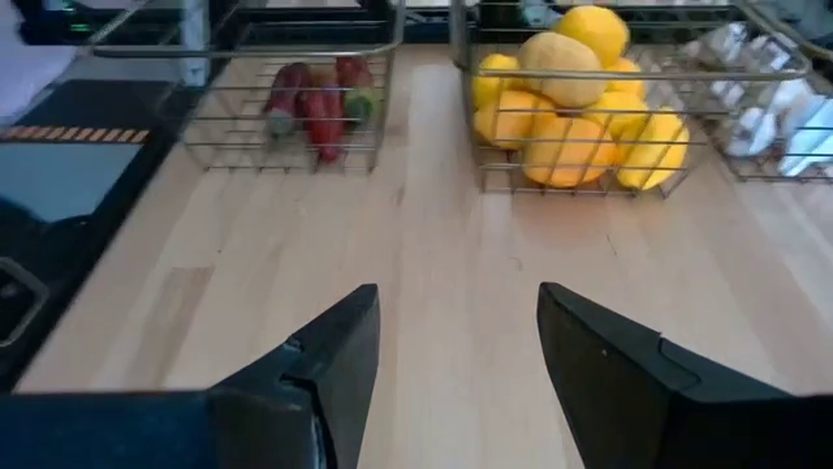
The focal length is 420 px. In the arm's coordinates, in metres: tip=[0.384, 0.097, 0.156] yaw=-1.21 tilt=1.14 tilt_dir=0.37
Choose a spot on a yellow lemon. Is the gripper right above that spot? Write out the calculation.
Yellow lemon: at (591, 24)
Where the gripper would land: below the picture
Offset right in the picture ≈ 0.145 m
Offset up in the picture ≈ 0.336 m
Picture right, in the arm's axes = (cos(yaw), sin(yaw)) = (cos(-1.21), sin(-1.21)) = (0.353, -0.936)
Picture up, in the arm's axes = (-sin(yaw), cos(yaw)) = (0.936, 0.353)
Move = offset right · picture right + offset up · picture up = 0.145 · (0.353, -0.936) + 0.336 · (0.936, 0.353) = (0.366, -0.017) m
New position = tip + move = (0.384, 0.097) + (0.366, -0.017) = (0.750, 0.080) m
Length of the move = √(0.366² + (-0.017)²) = 0.366 m
Lined up (within 0.02 m)? 0.366 ≥ 0.02, so no
